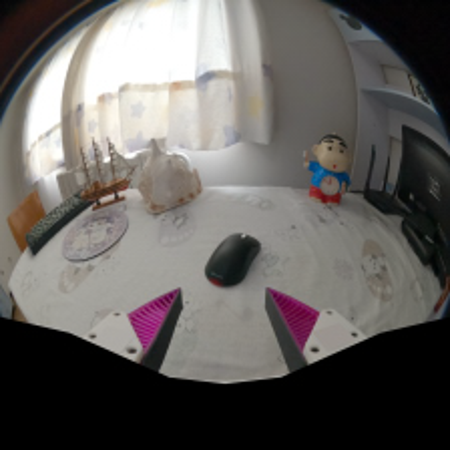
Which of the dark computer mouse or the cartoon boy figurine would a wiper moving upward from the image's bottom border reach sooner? the dark computer mouse
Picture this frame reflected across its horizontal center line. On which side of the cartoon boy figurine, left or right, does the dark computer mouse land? left
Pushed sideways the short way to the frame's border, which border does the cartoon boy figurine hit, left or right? right
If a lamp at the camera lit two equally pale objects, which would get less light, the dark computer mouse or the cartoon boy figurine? the cartoon boy figurine
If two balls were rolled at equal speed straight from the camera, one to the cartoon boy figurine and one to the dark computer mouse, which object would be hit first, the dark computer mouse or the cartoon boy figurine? the dark computer mouse
